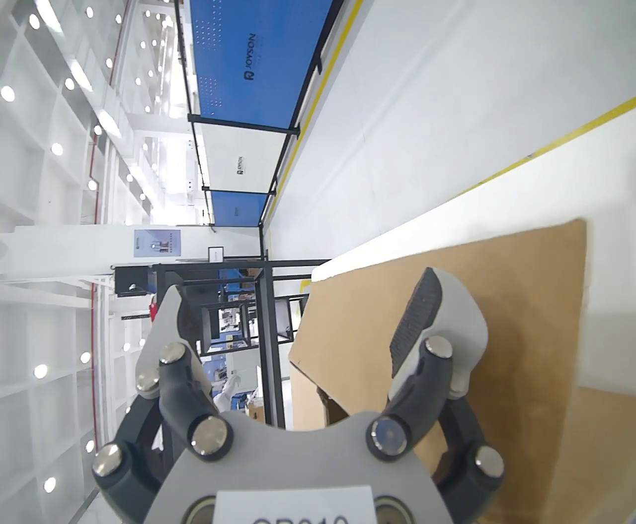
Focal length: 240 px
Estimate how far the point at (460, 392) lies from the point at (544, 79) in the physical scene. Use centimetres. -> 103.2
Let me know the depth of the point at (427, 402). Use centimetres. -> 6.1
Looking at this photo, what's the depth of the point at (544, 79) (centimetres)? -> 61.2
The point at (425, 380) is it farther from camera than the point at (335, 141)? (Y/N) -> N
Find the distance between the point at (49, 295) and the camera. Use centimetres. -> 369.0
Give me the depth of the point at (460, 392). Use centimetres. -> 7.4
